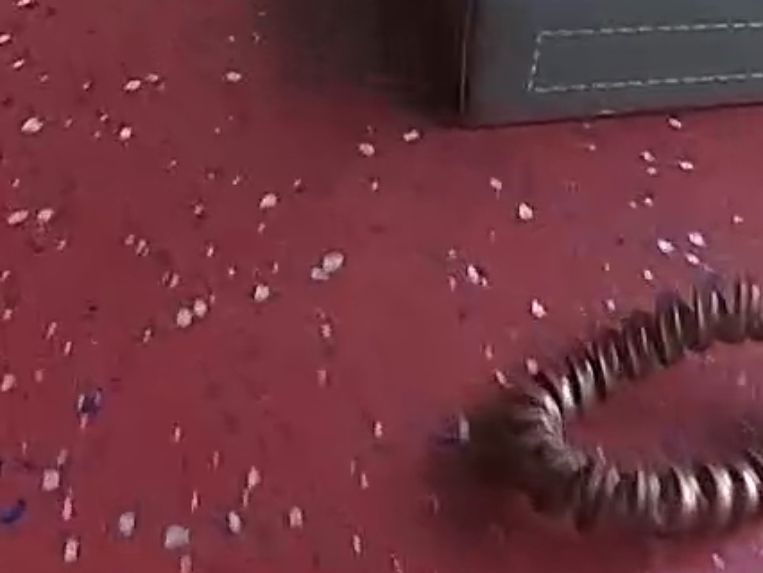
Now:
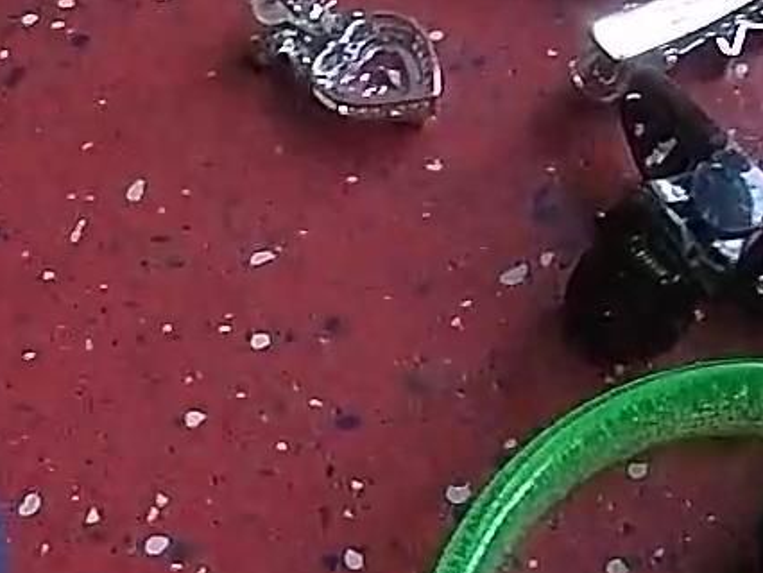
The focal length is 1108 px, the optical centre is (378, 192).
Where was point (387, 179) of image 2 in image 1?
out of view
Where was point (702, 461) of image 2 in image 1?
out of view
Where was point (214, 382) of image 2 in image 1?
out of view
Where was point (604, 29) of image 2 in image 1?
out of view
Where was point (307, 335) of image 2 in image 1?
out of view
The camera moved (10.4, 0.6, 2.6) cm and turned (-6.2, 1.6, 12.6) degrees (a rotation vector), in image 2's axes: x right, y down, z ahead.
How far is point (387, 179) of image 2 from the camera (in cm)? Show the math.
Match in image 1: out of view, so can't triangulate
Depth by eye: about 15.3 cm
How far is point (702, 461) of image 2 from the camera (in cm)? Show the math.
Match in image 1: out of view, so can't triangulate
Depth by eye: about 12.7 cm
